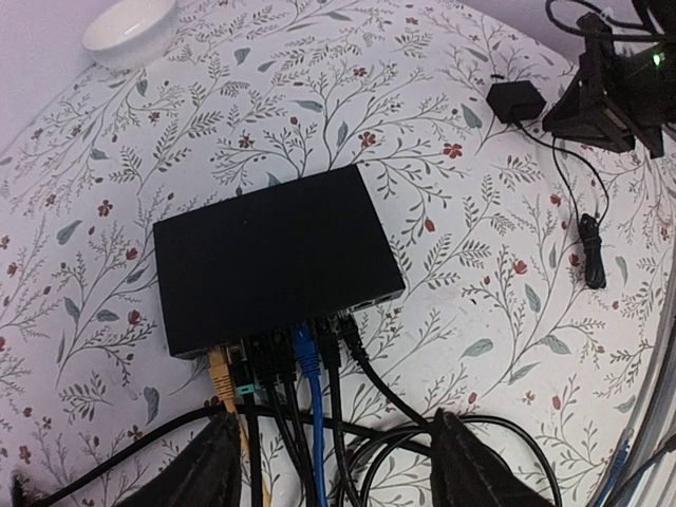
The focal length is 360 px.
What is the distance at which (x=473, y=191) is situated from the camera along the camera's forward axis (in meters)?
0.281

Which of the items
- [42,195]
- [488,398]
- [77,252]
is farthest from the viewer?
[42,195]

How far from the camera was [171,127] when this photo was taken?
0.311 m

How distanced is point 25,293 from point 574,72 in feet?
2.152

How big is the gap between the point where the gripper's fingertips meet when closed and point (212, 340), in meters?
0.141

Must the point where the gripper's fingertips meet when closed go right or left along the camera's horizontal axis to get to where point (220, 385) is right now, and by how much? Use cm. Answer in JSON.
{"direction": "left", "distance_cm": 7.3}

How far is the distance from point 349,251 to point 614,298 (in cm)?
23.4

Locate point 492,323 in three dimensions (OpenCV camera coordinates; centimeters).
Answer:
(11.4, 5.4, 23.9)

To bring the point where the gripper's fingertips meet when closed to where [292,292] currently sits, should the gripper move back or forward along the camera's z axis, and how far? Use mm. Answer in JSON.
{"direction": "forward", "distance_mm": 130}

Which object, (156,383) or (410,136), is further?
(410,136)

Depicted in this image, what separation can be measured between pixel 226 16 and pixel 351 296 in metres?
0.397

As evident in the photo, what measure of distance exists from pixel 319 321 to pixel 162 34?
33.6cm

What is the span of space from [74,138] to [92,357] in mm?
244

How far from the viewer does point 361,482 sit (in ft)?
0.658

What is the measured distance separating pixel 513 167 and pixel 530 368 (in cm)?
17.3

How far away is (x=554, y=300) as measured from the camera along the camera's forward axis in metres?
0.244

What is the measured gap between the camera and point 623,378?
21.7 centimetres

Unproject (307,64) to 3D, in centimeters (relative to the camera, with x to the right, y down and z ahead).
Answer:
(-2.8, -19.0, 34.0)

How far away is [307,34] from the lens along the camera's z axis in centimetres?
36.2

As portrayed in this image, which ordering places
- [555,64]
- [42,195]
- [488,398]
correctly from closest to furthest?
[488,398]
[42,195]
[555,64]

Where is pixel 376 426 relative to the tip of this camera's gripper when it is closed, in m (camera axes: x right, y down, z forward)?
(0.027, 0.065, 0.121)

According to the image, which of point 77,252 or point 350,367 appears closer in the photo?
point 350,367

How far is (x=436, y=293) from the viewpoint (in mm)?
249

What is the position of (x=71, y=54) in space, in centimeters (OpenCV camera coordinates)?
(-33.8, -24.8, 32.9)

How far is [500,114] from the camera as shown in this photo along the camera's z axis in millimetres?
305

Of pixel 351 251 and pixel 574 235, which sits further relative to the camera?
pixel 574 235

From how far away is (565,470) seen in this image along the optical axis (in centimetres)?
19.4
